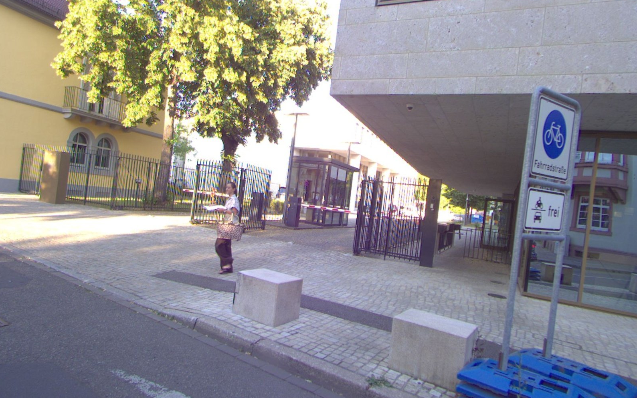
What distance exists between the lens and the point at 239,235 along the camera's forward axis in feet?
21.8

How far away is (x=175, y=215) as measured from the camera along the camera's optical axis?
1684cm

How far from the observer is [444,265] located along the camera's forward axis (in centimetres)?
1072

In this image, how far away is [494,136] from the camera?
8.20m

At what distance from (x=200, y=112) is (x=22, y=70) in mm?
7687

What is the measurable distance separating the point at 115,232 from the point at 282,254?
4537 millimetres

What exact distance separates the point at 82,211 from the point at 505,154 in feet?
44.7

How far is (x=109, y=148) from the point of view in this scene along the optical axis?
22568 millimetres

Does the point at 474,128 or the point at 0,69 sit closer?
the point at 474,128

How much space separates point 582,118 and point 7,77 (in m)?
20.7

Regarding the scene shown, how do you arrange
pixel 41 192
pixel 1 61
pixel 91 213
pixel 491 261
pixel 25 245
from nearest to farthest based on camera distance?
pixel 25 245, pixel 491 261, pixel 91 213, pixel 1 61, pixel 41 192

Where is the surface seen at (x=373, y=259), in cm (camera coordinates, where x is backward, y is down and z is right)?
(-1051, 153, 143)

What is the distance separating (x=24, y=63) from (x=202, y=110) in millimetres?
7789

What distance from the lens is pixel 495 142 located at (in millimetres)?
8930

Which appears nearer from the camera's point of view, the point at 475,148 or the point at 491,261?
the point at 475,148

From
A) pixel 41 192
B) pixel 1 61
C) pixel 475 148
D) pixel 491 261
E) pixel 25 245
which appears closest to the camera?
pixel 25 245

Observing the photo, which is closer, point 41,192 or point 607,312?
point 607,312

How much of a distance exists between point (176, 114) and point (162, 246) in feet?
48.4

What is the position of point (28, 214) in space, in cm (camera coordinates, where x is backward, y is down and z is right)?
(-1186, 45, -893)

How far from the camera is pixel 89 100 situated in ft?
65.6

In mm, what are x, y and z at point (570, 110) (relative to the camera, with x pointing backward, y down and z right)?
(-3260, -684, 2022)

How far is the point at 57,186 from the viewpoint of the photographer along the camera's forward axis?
14.7 metres

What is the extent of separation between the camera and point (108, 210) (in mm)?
14860
